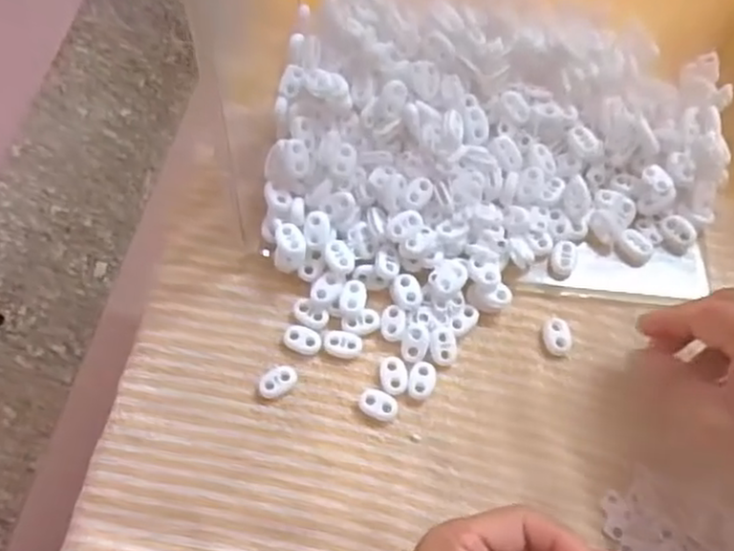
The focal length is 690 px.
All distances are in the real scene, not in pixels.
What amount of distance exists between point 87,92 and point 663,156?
0.973 m

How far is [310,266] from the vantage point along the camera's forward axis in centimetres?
41.2

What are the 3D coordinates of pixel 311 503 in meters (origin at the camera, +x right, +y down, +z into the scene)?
(-0.030, 0.123, 0.357)

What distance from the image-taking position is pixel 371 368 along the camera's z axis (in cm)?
39.3

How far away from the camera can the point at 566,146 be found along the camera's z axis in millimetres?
437

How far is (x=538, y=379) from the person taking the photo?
1.293ft

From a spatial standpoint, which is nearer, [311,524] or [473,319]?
[311,524]

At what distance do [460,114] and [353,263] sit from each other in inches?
4.36

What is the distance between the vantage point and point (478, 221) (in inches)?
16.22

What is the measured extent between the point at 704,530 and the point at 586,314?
0.431 feet

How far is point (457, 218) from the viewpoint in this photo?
1.349ft

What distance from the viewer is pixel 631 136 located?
1.437 ft

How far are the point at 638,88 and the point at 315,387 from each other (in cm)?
27.1

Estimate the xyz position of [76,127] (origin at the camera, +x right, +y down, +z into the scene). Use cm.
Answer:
(-46.0, -22.9, 109.9)

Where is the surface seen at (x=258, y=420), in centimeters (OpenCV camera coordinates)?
(-6.2, 8.3, 38.2)

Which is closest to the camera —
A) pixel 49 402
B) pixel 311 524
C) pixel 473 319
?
pixel 311 524

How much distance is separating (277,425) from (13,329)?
71.1 cm

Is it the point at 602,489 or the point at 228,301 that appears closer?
the point at 602,489

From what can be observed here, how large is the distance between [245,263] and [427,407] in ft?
0.468

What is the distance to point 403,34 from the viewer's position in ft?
1.415

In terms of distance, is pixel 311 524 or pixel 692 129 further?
pixel 692 129

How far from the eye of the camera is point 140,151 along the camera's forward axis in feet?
3.492

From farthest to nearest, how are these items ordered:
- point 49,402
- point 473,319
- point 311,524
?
point 49,402 > point 473,319 > point 311,524
